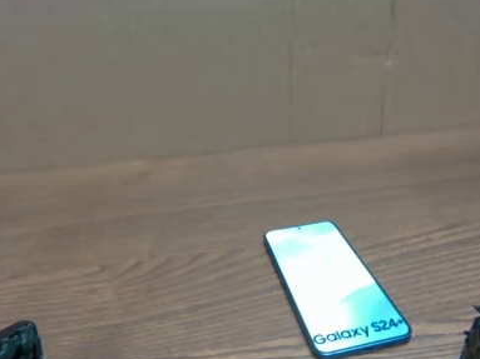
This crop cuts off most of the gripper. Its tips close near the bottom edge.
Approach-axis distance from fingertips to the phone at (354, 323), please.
16.1 centimeters.
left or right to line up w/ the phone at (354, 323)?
right
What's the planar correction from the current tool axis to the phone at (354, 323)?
8.6 centimeters to the right, 14.2 centimeters down.
